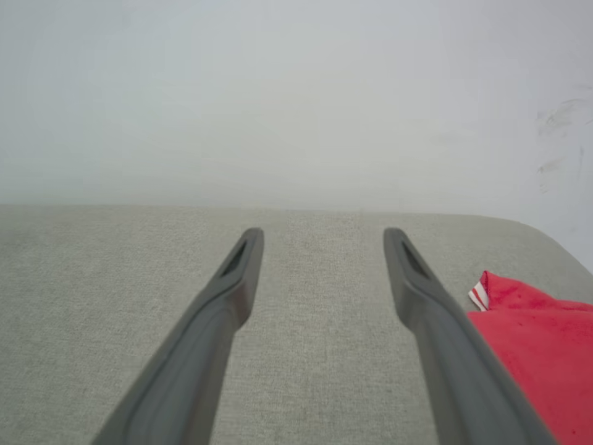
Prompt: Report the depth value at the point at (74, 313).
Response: Roughly 10.9 inches from the viewpoint.

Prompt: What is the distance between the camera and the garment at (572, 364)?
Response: It's 7.3 inches away.

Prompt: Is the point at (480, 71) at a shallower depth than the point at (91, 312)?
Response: No.

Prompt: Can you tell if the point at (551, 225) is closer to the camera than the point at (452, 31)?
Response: No.

